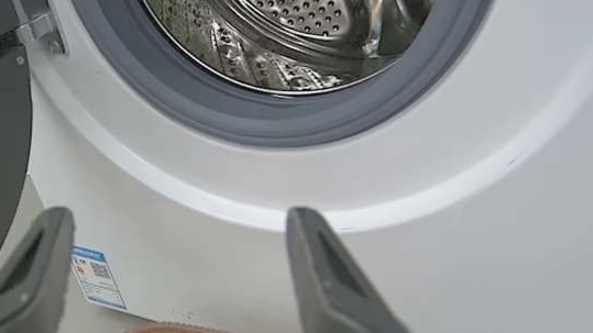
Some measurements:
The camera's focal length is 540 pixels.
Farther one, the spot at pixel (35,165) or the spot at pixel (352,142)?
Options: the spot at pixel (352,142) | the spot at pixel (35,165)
the spot at pixel (35,165)
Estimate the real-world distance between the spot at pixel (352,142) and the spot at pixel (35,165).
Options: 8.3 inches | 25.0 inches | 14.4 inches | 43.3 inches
14.4 inches
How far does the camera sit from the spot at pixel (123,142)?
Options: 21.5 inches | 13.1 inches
21.5 inches
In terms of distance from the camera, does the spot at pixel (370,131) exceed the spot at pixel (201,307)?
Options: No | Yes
No
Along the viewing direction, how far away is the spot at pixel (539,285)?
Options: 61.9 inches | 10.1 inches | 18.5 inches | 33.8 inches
18.5 inches
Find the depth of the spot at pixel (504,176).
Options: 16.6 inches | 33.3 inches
16.6 inches
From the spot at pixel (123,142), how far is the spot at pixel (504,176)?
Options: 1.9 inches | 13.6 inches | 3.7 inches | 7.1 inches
13.6 inches
